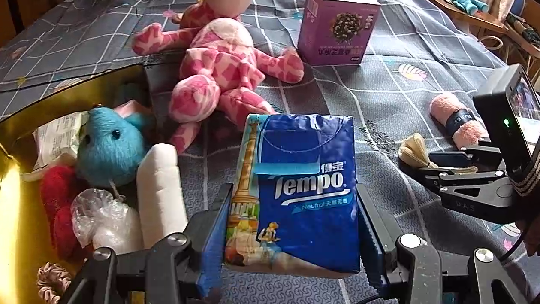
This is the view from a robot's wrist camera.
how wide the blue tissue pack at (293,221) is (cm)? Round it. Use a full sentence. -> Side to side, the width of the blue tissue pack at (293,221) is about 5 cm.
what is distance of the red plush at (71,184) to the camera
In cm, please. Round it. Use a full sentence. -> The photo places the red plush at (71,184) at a depth of 18 cm.
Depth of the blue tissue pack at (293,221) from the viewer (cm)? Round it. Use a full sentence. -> The distance between the lens and the blue tissue pack at (293,221) is 9 cm.
